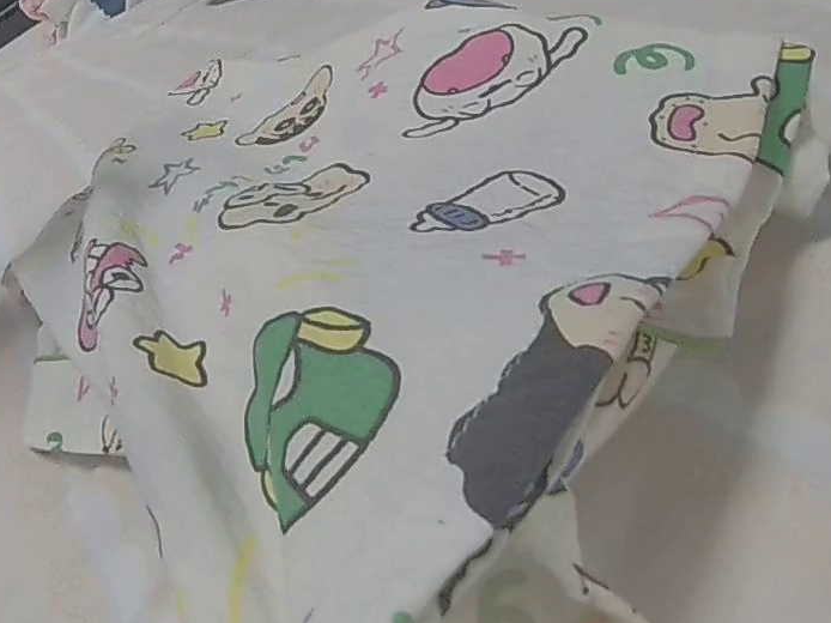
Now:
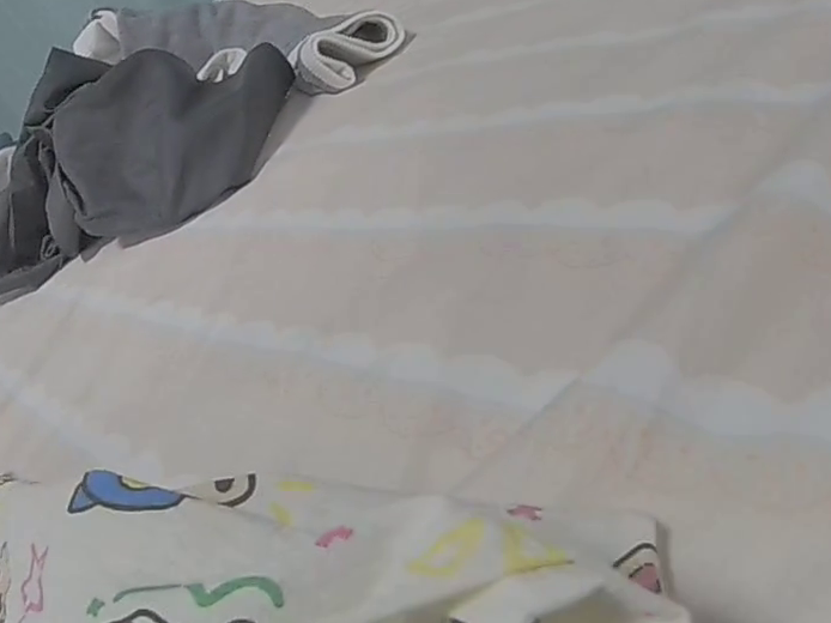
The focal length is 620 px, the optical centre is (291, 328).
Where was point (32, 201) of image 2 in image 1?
out of view
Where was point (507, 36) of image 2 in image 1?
out of view
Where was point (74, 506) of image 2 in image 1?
[432, 5]
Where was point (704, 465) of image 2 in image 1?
[821, 99]
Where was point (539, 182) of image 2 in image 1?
out of view
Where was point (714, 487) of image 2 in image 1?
[825, 109]
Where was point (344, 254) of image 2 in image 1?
out of view
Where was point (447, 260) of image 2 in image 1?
out of view
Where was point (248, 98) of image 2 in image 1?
out of view
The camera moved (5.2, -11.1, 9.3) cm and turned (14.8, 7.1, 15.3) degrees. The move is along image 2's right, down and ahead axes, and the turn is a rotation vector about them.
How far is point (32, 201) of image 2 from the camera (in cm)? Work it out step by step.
Same point in image 1: out of view, so can't triangulate
Depth: about 51.8 cm
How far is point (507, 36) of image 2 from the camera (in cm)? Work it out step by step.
Same point in image 1: out of view, so can't triangulate
Depth: about 36.5 cm
